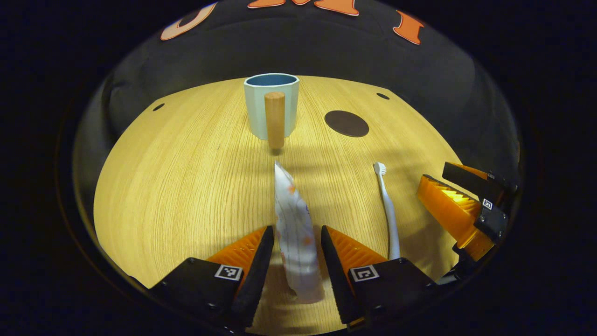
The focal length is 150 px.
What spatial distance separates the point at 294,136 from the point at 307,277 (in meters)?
0.223

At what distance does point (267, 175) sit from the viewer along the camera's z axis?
0.193m

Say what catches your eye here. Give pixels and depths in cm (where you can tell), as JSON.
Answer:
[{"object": "cup", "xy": [271, 105]}, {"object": "coaster", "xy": [346, 123]}, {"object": "toothpaste", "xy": [295, 234], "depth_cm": 13.4}, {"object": "toothbrush", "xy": [388, 210], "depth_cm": 16.7}]

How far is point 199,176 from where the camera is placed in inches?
7.15

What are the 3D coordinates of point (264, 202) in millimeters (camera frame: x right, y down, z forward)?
(-40, 42, 170)

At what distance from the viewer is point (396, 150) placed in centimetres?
24.5

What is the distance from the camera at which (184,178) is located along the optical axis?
0.176 meters

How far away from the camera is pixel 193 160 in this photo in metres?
0.197

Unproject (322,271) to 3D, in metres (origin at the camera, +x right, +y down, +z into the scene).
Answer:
(0.027, 0.122, 0.124)

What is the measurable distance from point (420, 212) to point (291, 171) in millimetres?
222

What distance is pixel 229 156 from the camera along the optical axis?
0.206 m

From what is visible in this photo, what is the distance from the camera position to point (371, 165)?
0.711 feet

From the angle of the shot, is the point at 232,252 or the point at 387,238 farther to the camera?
the point at 387,238

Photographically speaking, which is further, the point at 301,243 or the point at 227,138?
the point at 227,138

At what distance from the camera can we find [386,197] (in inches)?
7.00

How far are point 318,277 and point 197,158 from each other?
9.66 inches

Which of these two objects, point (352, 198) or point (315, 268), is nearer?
point (315, 268)

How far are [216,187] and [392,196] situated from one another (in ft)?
0.810
